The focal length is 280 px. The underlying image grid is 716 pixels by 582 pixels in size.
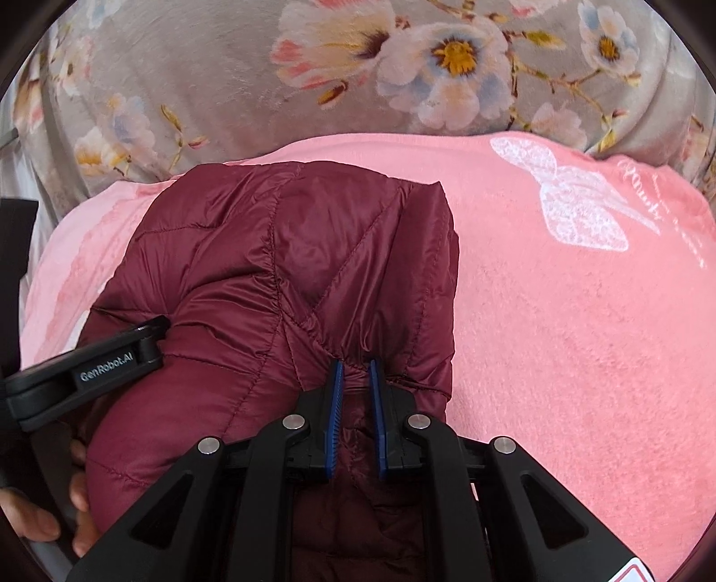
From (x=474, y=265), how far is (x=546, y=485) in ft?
0.501

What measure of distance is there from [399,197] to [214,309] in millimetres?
106

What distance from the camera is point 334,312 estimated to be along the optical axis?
0.374 feet

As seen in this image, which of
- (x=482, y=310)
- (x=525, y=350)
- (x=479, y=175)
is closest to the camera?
(x=525, y=350)

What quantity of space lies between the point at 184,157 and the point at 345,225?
1.604 feet

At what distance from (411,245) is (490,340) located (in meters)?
0.069

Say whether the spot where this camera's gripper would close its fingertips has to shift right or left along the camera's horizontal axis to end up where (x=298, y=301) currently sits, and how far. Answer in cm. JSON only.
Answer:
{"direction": "left", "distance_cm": 2.7}

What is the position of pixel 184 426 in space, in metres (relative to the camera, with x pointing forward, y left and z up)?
(0.082, 0.066, -0.048)

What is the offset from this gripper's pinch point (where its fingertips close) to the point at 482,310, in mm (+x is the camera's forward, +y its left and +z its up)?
(22, -71, 31)

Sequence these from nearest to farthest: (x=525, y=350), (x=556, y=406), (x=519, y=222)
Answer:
(x=556, y=406) → (x=525, y=350) → (x=519, y=222)

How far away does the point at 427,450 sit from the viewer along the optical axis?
63 mm

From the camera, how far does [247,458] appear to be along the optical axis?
0.063 m

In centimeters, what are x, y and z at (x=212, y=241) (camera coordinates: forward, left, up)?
(13.9, 8.3, 3.4)

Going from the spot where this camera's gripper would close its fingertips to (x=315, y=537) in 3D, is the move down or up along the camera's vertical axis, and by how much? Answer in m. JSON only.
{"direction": "down", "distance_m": 0.042}

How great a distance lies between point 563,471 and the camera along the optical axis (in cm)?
8.5

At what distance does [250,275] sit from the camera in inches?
4.79

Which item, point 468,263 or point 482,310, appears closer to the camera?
point 482,310

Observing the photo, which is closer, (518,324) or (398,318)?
(398,318)

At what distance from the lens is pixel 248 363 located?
0.105m

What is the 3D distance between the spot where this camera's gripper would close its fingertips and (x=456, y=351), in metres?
0.051

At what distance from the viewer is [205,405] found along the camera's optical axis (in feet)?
0.296

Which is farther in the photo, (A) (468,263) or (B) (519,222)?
(B) (519,222)

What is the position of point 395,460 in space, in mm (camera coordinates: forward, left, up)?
(63, -9, -41)

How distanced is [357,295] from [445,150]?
0.321 m

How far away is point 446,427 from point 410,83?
0.434 meters

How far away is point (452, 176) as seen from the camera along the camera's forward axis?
26.4cm

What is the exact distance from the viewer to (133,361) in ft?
0.288
